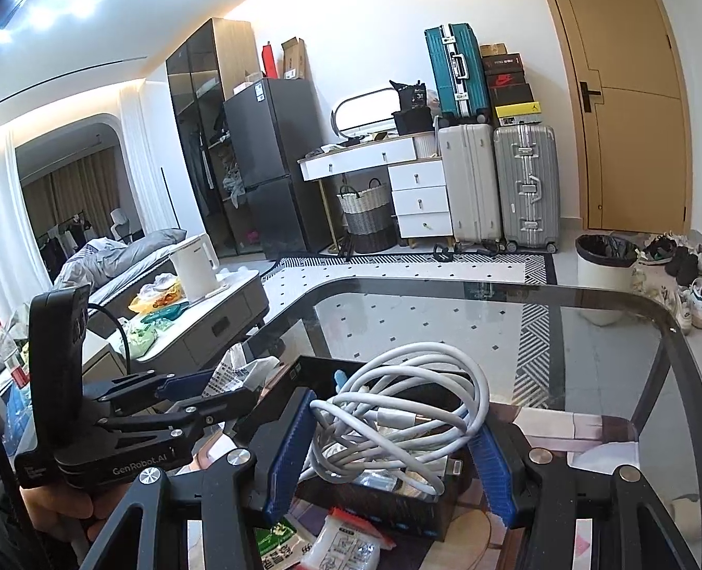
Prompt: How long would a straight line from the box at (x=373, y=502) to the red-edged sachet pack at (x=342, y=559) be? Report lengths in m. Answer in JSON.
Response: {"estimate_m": 0.05}

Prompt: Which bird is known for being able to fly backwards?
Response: The hummingbird

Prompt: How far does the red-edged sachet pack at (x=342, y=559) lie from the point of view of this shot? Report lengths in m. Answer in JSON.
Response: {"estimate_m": 0.16}

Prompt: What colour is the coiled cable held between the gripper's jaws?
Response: White or light grey

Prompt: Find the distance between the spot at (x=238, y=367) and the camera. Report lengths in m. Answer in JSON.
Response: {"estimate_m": 0.23}

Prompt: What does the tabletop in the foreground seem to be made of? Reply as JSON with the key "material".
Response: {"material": "glass"}

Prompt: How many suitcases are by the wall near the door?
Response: There are three suitcases.

